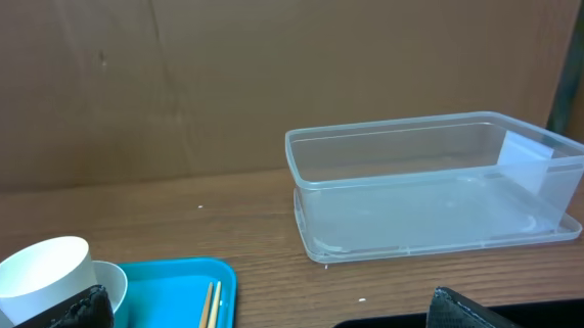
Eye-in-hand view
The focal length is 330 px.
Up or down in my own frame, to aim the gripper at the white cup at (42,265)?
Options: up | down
down

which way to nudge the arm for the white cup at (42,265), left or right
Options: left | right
left

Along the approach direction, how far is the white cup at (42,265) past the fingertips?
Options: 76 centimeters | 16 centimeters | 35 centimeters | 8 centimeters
16 centimeters

